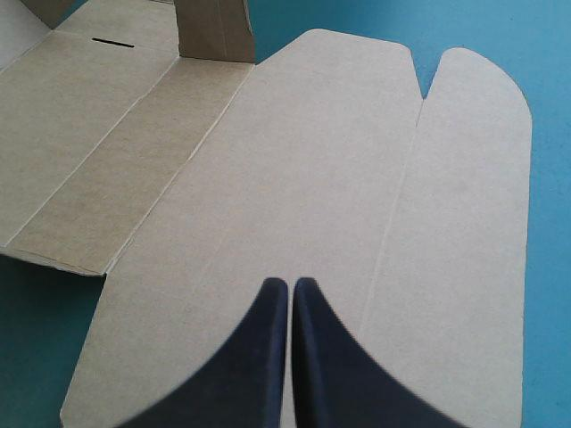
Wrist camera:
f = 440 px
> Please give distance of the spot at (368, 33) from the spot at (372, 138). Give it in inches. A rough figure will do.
7 inches
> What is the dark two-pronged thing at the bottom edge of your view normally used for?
Gripping and picking up objects
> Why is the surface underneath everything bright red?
It isn't red; it's blue-teal.
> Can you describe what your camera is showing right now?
An unfolded piece of plain brown-grey cardboard with creases and rounded flaps lies on a blue-teal surface, with dark gripper fingers at the bottom edge of the view.
